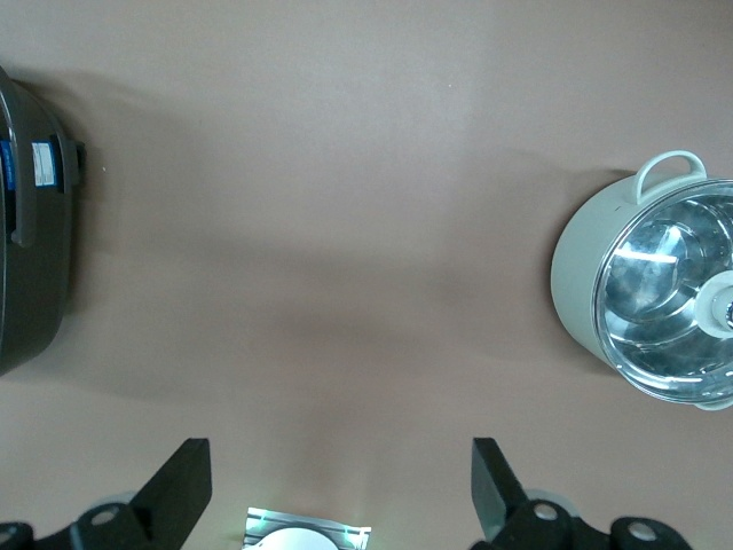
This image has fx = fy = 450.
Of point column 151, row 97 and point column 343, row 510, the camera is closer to point column 151, row 97.
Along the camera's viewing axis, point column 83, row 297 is 59.9 centimetres out.
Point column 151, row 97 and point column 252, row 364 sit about 36.7 centimetres from each other.
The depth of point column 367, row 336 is 61.5 centimetres.
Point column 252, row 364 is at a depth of 62.5 centimetres.
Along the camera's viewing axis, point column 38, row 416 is 64.4 centimetres out.
